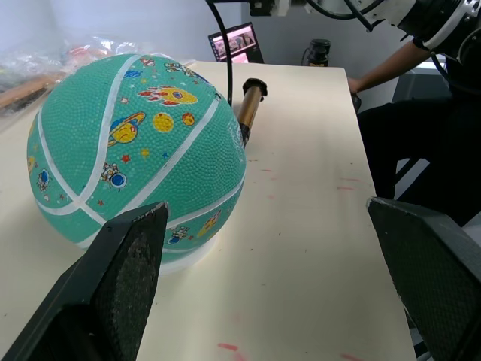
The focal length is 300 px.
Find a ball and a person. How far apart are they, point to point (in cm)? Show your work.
Ball: pixel (135, 144), depth: about 17.1 cm
Person: pixel (406, 119), depth: about 85.2 cm
Offset across the image: about 57.0 cm
Depth offset = 85.2 - 17.1 = 68.1 cm
Distance = sqrt(offset across the image^2 + depth offset^2) = sqrt(57.0^2 + 68.1^2) = 88.8 cm
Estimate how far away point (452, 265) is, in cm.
6.2
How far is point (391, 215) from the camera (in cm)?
8.7
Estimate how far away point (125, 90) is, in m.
0.180
